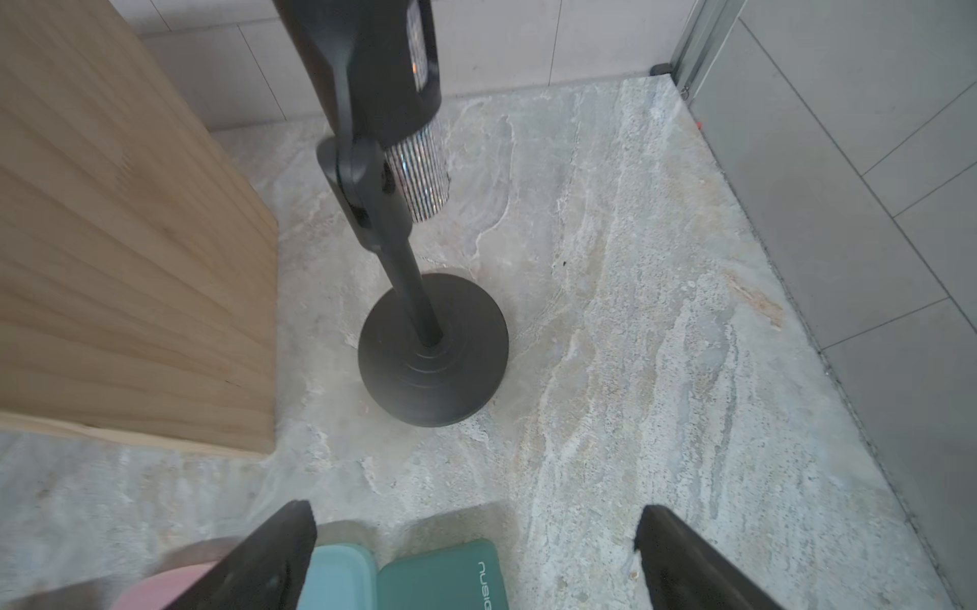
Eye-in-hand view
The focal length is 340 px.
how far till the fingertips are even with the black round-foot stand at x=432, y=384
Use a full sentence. The approach-axis offset between the TCP and the black round-foot stand at x=432, y=384 is 13.4 cm.
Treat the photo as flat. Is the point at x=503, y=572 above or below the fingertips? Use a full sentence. The point at x=503, y=572 appears below the fingertips in the photo.
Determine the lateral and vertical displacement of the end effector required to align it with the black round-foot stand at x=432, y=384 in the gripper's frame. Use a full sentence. The alignment correction needed for the black round-foot stand at x=432, y=384 in gripper coordinates is 3.1 cm to the left and 5.6 cm down.
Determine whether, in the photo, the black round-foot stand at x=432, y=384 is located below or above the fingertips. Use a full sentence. The black round-foot stand at x=432, y=384 appears above the fingertips in the photo.
